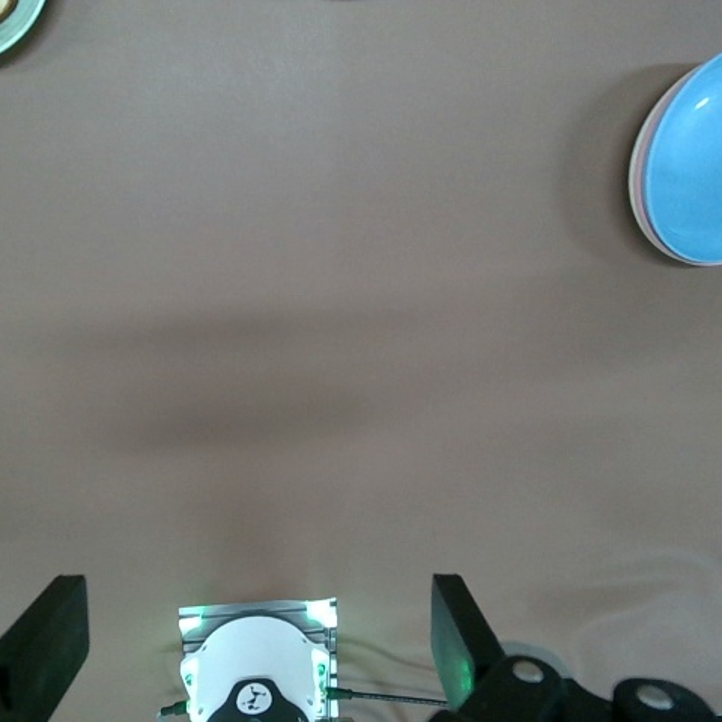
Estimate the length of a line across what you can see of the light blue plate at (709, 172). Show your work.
Physical size: about 19.3 cm
Edge pixels: (709, 62), (709, 263)
Apparent size = 263 - 62 = 201 px
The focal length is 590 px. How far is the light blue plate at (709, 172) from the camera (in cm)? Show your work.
Distance = focal length * physical size / apparent size = 590 * 19.3 / 201 = 56.7 cm
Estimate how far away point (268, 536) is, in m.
0.686
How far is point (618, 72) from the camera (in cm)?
55.4
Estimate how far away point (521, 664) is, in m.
0.105
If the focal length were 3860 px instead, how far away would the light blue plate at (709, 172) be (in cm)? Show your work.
Distance = focal length * physical size / apparent size = 3860 * 19.3 / 201 = 370.6 cm
